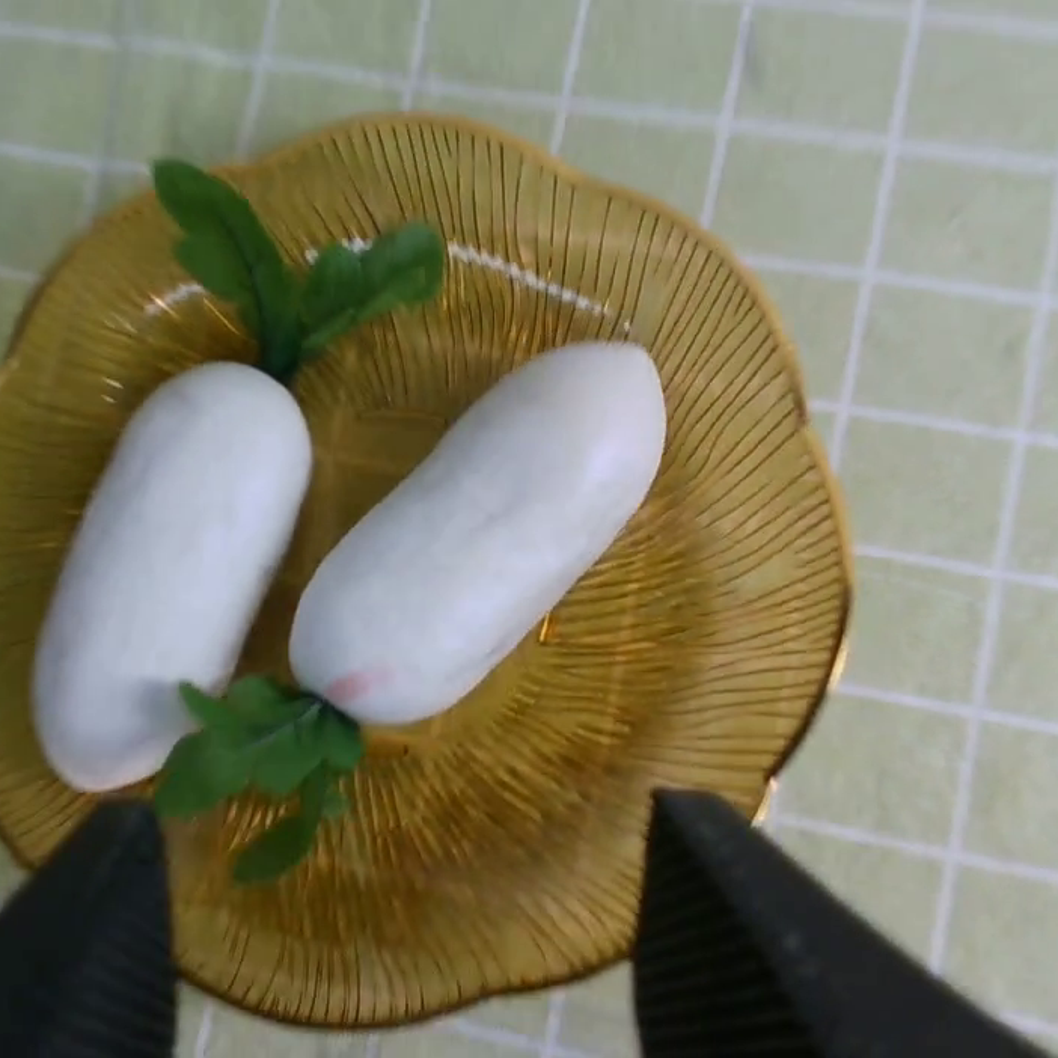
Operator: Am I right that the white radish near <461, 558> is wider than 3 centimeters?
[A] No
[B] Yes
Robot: B
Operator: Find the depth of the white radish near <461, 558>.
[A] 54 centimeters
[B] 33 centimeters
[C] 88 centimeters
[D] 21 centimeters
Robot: B
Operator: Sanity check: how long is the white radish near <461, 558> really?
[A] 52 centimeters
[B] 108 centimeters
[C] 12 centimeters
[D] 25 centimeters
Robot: C
